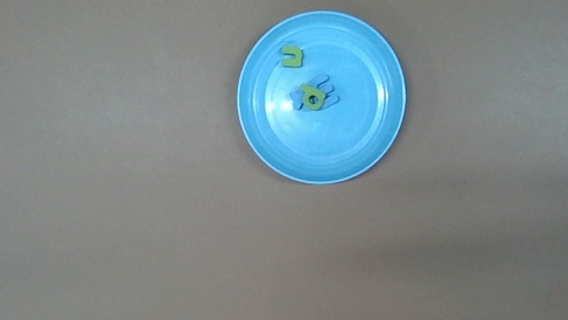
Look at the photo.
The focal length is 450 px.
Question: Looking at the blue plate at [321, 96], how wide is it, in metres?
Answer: 0.197 m

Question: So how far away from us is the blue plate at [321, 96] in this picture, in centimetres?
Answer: 54.1 cm

